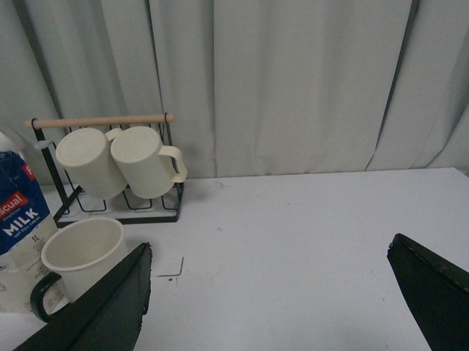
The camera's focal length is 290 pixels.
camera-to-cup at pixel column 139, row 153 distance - 425mm
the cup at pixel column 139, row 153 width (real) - 85mm
